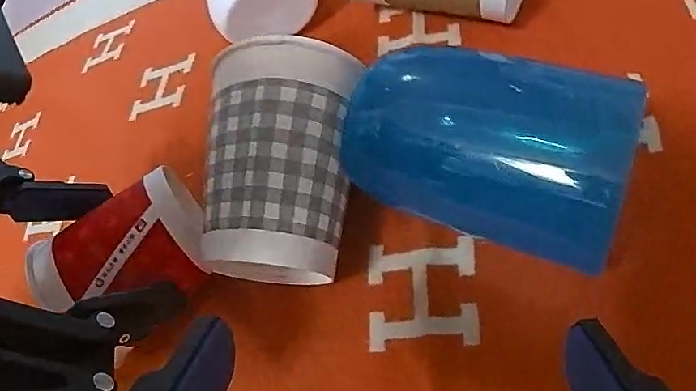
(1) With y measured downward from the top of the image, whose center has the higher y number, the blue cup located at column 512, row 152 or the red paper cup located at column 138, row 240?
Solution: The red paper cup.
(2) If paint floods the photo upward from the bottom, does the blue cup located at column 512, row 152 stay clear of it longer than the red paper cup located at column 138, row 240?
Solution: Yes.
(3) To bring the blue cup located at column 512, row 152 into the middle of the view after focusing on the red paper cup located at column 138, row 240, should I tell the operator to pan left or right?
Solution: Right.
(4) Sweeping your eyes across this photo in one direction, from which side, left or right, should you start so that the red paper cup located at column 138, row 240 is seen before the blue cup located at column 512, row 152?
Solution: Left.
